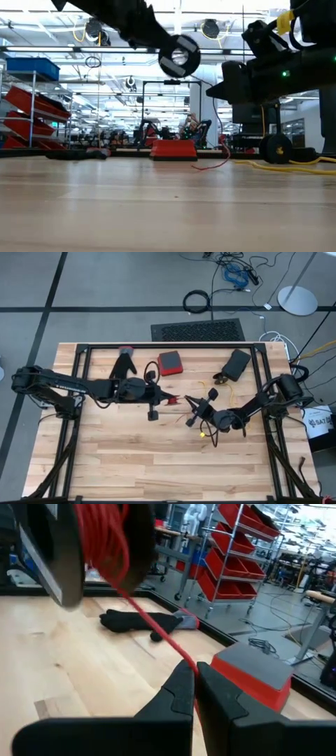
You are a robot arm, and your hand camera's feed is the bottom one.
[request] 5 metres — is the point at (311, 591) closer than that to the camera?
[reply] Yes
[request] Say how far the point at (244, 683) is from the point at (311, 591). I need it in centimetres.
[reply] Roughly 220.4 centimetres
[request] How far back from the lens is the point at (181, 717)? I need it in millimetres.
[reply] Roughly 58 millimetres
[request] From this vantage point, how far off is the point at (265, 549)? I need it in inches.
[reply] Roughly 146.8 inches
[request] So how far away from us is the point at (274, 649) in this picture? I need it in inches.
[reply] Roughly 102.4 inches
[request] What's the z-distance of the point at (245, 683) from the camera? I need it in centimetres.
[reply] Roughly 28.4 centimetres
